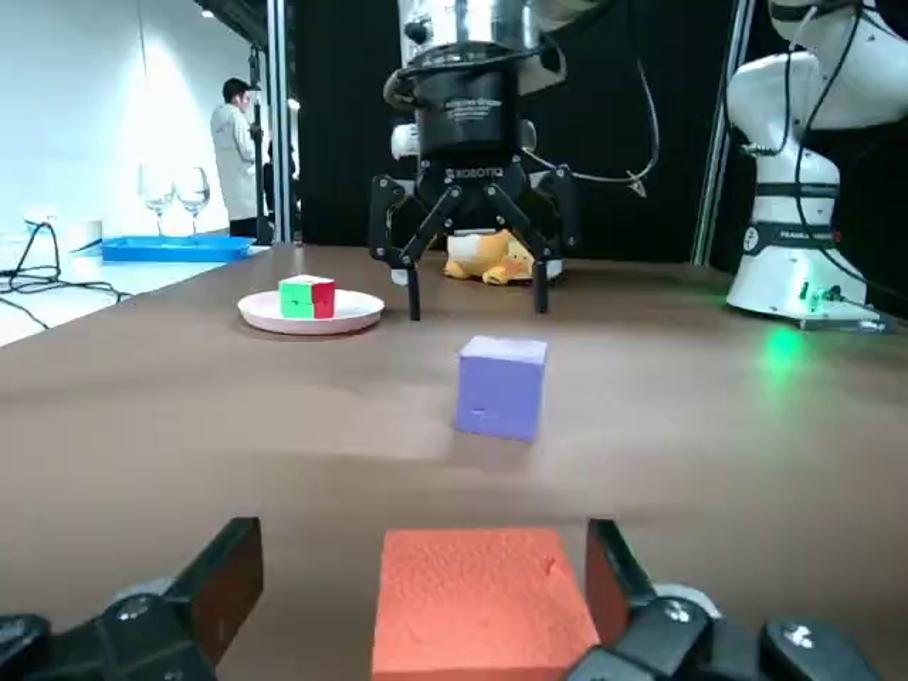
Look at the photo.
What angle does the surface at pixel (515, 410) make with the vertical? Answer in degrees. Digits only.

2

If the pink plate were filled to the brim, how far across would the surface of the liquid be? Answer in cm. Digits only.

15.8

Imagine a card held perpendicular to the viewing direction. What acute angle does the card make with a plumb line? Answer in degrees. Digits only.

16

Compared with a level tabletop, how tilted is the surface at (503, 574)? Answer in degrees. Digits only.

1

